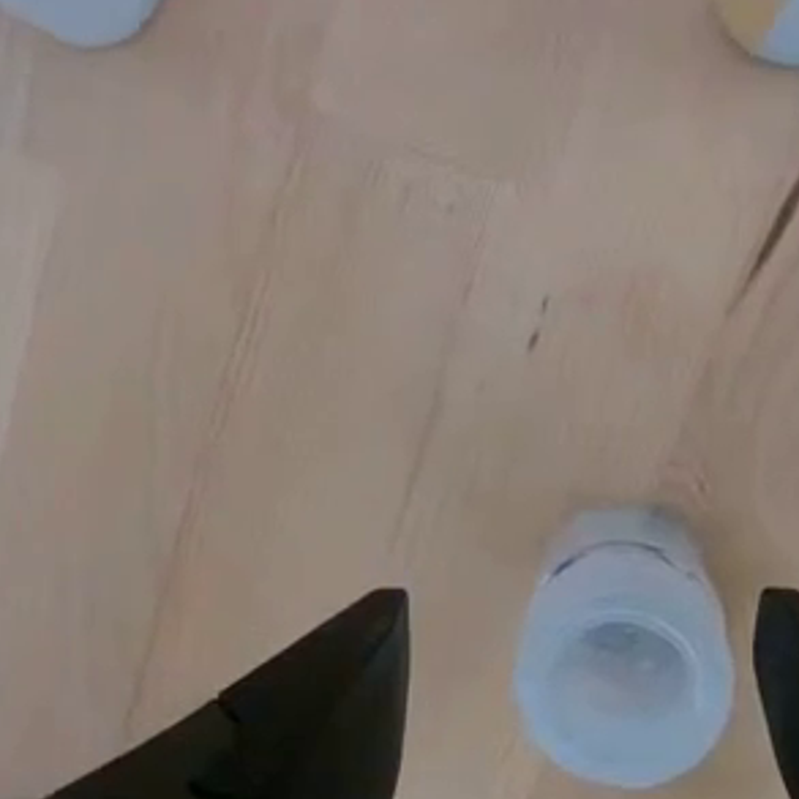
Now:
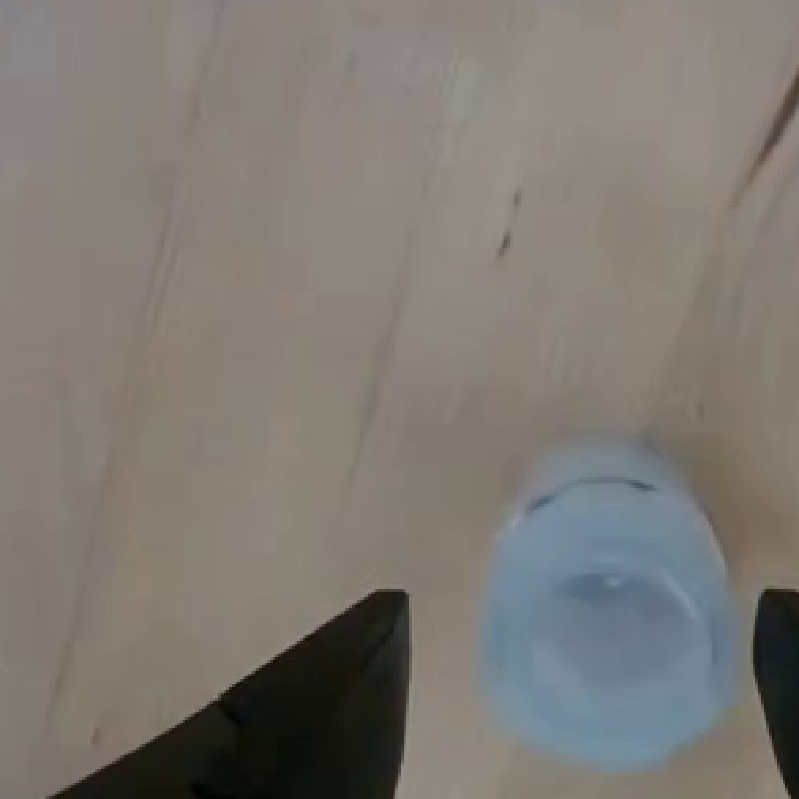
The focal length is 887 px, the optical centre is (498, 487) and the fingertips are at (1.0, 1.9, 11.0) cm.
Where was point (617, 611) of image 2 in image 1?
[631, 657]
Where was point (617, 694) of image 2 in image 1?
[632, 727]
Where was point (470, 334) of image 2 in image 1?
[504, 414]
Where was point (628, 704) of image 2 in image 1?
[640, 736]
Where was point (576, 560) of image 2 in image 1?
[597, 612]
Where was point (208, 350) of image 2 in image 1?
[277, 419]
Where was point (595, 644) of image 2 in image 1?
[613, 685]
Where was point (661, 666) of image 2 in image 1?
[667, 704]
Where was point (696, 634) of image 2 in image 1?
[697, 677]
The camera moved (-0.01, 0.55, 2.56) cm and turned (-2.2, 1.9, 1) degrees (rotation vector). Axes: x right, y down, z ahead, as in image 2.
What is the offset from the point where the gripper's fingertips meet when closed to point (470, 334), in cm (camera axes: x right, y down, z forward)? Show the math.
Match in image 1: (504, 414)
Lens distortion: small
Corrected for the turn = (504, 414) rotated by (2.2, -1.9, -1) degrees = (473, 380)
Parallax in y = 380 − 334 = 46 px
Pixels from centre = 380 − 487 = -107 px
Depth = (focal length × move down − pixels from centre × move ahead) / parallax = (887 × 0.55 − (-107) × 2.56) / 46 = (487.85 − (-273.92)) / 46 = 761.77 / 46 = 16.6 cm
Right of the camera = (x − centre x) × depth / focal length = (470 − 498) × 16.6 / 887 = -0.5 cm
Down from the camera = (y − centre y) × depth / focal length = (334 − 487) × 16.6 / 887 = -2.9 cm
From the fingertips = (right, down, depth) − fingertips = (-0.5, -2.9, 16.6) − (1.0, 1.9, 11.0) = (-1.5, -4.8, 5.6) cm
Between the fingers? no
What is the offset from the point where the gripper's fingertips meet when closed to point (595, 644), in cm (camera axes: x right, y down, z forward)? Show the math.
Match in image 1: (613, 685)
Lens distortion: small
Corrected for the turn = (613, 685) rotated by (2.2, -1.9, -1) degrees = (586, 647)
Parallax in x = 586 − 595 = -9 px, too small to triangulate
Depth ≈ 10.7 cm
Right of the camera = (x − centre x) × depth / focal length = (595 − 498) × 10.7 / 887 = 1.2 cm
Down from the camera = (y − centre y) × depth / focal length = (644 − 487) × 10.7 / 887 = 1.9 cm
From the fingertips = (right, down, depth) − fingertips = (1.2, 1.9, 10.7) − (1.0, 1.9, 11.0) = (0.2, 0.0, -0.3) cm
Between the fingers? yes
